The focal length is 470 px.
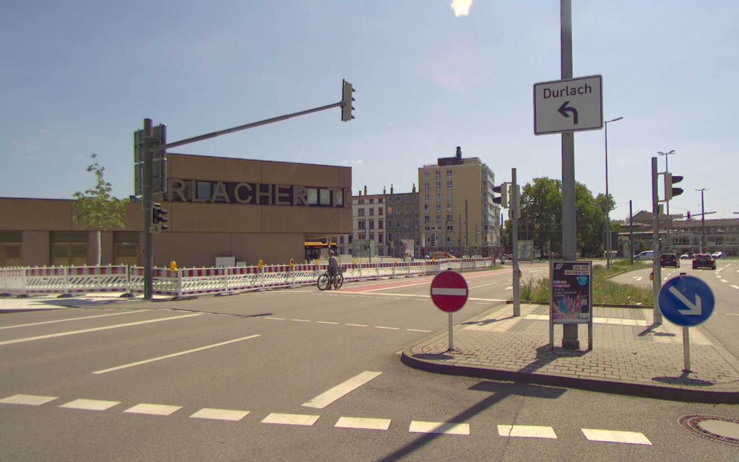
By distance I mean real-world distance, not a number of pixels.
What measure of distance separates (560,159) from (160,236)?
27.2m

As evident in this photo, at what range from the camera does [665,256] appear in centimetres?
4711

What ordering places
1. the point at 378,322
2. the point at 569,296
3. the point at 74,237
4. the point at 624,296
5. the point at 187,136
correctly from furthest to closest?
the point at 74,237
the point at 187,136
the point at 624,296
the point at 378,322
the point at 569,296

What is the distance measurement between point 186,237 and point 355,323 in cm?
2313

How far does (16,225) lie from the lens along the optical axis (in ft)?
87.6

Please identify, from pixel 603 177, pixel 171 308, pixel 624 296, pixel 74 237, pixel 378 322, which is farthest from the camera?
pixel 603 177

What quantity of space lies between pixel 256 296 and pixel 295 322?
18.6 ft

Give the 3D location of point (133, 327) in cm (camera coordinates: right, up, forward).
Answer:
(-437, -173, 890)

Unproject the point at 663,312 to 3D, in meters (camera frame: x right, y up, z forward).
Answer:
(3.53, -0.95, 5.37)

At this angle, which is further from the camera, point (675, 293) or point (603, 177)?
point (603, 177)

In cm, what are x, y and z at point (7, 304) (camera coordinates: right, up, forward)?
(-984, -194, 1329)

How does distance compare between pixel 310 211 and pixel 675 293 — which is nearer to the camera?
pixel 675 293

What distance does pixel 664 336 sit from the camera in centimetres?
773

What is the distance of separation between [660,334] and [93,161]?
22905 millimetres

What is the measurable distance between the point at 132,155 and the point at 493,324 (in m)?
15.3

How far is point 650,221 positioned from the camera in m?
9.83

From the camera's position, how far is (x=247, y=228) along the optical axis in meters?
31.2

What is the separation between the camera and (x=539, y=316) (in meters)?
10.3

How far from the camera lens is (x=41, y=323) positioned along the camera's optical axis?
9.41 m

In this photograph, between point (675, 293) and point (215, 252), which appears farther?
point (215, 252)

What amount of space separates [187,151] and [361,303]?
21.4m

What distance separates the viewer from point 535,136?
686 centimetres

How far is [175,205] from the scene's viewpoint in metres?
29.5
